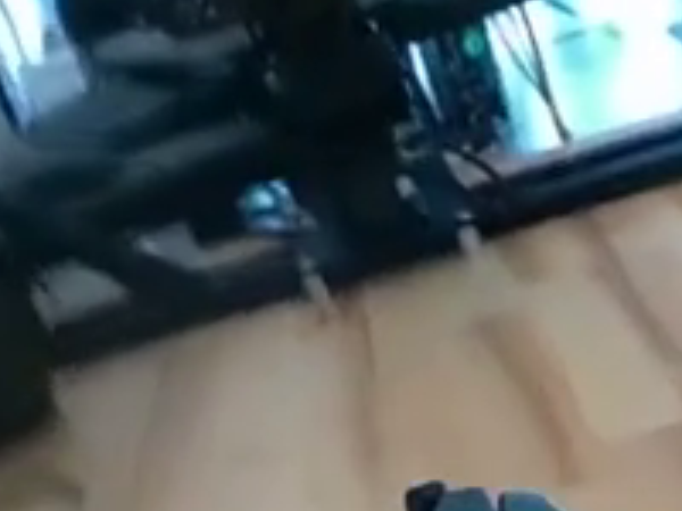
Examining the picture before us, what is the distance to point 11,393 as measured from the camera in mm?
644

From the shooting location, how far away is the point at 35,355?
0.66 m

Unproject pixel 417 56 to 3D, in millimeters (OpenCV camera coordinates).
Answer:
(52, -130, 742)

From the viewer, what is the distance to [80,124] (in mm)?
1155

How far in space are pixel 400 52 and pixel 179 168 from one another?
34.7cm

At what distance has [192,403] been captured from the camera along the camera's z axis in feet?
2.10

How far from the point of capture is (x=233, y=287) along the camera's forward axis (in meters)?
0.76

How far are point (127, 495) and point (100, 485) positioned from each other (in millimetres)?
30

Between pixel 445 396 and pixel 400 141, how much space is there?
0.856 ft

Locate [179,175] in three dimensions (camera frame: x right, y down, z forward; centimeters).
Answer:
(-14.3, -7.0, 101.5)

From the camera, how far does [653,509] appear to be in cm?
40.1

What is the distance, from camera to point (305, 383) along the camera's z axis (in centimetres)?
62.1

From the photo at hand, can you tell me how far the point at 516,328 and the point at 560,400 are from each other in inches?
3.81

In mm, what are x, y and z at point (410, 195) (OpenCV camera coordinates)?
(49, -39, 760)

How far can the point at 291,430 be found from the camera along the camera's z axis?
56.5cm

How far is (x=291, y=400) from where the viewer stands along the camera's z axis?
1.976ft
